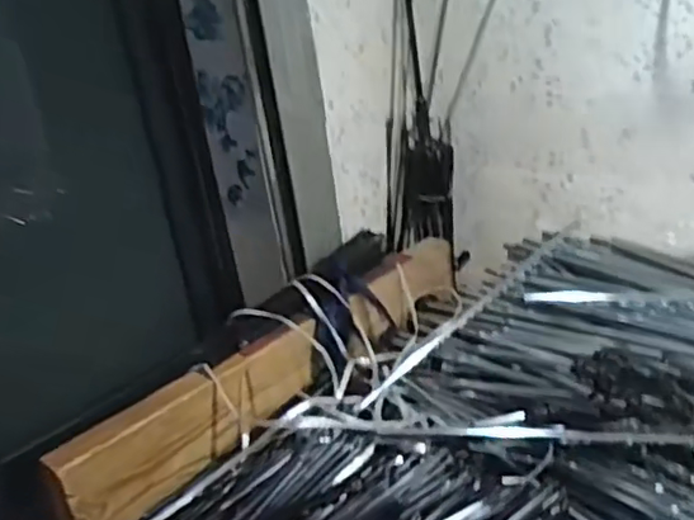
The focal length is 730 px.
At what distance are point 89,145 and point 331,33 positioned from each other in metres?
0.867

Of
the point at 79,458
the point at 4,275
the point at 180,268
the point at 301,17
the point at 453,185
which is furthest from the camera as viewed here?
the point at 4,275

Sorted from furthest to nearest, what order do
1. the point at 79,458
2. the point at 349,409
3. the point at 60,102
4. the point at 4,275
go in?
1. the point at 60,102
2. the point at 4,275
3. the point at 349,409
4. the point at 79,458

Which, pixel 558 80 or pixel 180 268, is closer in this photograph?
pixel 558 80

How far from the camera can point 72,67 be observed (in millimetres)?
1561

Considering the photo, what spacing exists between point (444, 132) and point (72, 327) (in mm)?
962

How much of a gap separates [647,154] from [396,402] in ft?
1.347

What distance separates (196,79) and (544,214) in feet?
1.668

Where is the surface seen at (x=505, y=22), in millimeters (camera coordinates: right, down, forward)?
(195, -292, 897)

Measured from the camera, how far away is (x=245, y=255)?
1124 mm

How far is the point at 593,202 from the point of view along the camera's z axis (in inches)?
36.17

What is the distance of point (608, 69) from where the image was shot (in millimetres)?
841

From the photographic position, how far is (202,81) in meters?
1.014

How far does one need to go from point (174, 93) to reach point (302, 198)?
0.981ft

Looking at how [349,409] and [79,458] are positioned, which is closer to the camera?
[79,458]

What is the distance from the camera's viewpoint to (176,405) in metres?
0.719

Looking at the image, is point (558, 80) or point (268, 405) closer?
point (268, 405)

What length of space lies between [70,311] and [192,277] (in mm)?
524

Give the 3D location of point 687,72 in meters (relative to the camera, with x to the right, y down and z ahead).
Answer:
(0.368, -0.203, 0.784)

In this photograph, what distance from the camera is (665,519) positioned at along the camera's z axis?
61.4 centimetres

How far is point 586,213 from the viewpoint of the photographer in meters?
0.927

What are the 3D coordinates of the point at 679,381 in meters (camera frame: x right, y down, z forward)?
(0.287, 0.104, 0.624)

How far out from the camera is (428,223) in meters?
1.034
